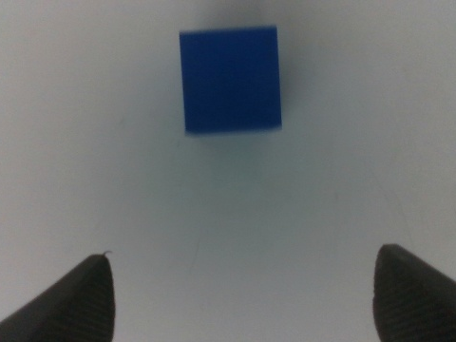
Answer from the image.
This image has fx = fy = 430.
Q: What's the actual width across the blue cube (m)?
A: 0.049 m.
